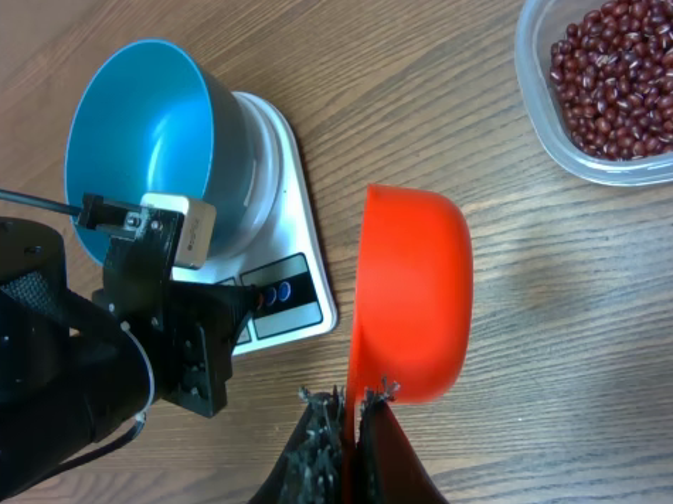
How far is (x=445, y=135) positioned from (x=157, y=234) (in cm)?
19.9

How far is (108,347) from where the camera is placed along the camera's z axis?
0.244 metres

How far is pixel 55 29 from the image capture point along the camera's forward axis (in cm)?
59.6

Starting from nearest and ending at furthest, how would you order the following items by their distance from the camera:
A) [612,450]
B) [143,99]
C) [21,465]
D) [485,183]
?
[21,465] < [612,450] < [485,183] < [143,99]

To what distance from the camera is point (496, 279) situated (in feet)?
0.967

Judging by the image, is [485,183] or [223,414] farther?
[223,414]

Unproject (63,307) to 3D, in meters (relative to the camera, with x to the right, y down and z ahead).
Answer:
(-0.115, 0.024, 0.200)

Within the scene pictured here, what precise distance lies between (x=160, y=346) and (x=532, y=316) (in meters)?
0.225

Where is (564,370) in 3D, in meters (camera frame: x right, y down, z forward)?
(0.138, 0.071, 0.270)

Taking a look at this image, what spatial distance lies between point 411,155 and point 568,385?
0.184 metres

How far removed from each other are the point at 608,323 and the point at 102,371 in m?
0.278

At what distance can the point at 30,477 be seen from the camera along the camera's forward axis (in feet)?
0.692

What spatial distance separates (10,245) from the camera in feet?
0.637

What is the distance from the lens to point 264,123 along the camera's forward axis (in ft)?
1.176

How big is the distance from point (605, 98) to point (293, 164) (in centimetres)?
21.6

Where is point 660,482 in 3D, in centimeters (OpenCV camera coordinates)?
(17.8, 12.6, 24.1)

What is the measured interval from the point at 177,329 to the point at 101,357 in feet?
0.149

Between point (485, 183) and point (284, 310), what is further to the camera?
point (284, 310)

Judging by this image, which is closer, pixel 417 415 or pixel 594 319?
pixel 594 319

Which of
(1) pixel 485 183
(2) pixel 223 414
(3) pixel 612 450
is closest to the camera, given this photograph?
(3) pixel 612 450

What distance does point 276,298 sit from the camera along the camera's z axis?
36.5cm

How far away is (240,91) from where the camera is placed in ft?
1.391

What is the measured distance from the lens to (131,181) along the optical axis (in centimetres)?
40.3
